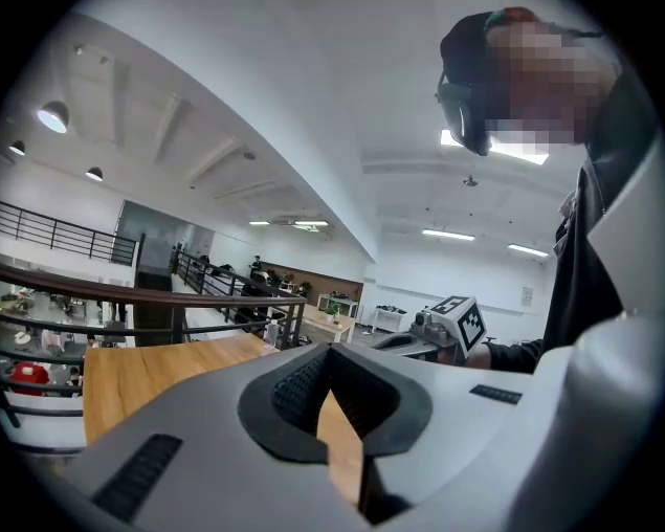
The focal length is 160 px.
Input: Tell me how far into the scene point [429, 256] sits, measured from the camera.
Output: 4.06 m from the camera.
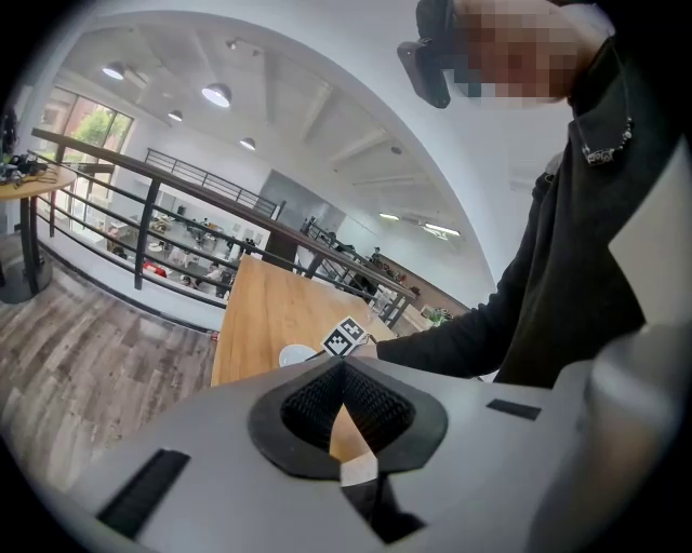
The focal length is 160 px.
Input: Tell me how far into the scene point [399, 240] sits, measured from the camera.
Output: 6.30 m from the camera.
